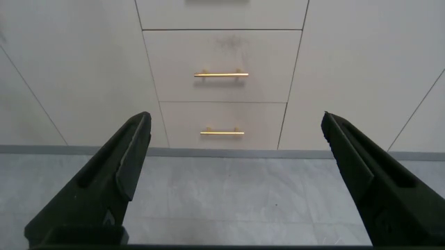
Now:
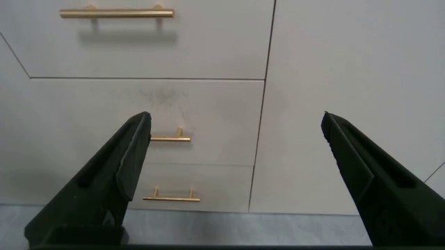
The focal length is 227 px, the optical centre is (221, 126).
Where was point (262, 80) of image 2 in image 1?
[300, 30]
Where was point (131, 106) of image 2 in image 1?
[208, 52]
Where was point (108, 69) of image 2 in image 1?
[200, 22]
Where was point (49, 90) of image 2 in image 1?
[155, 40]
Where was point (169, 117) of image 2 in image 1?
[233, 60]
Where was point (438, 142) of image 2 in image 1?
[414, 77]
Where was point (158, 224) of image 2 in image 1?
[202, 167]
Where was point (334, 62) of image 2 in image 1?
[345, 16]
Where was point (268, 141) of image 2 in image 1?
[298, 79]
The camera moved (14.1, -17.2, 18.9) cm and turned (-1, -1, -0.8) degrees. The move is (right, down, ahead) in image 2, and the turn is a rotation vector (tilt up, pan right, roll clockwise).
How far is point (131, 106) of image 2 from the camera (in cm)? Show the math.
Match in image 1: (208, 52)
Lens distortion: small
Corrected for the turn = (208, 52) rotated by (1, 1, 0.8) degrees = (213, 48)
Parallax in x = 213 - 131 = 82 px
Pixels from centre = 213 - 221 = -8 px
Depth = (focal length · move right - pixels from centre · move ahead) / parallax = (227 · 14.1 - (-8) · 18.9) / 82 = (3200.7 - (-151.2)) / 82 = 3351.9 / 82 = 40.9 cm
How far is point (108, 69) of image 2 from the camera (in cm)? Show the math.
Match in image 1: (200, 22)
Lens distortion: small
Corrected for the turn = (200, 22) rotated by (1, 1, 0.8) degrees = (205, 17)
Parallax in x = 205 - 108 = 97 px
Pixels from centre = 205 - 221 = -16 px
Depth = (focal length · move right - pixels from centre · move ahead) / parallax = (227 · 14.1 - (-16) · 18.9) / 97 = (3200.7 - (-302.4)) / 97 = 3503.1 / 97 = 36.1 cm
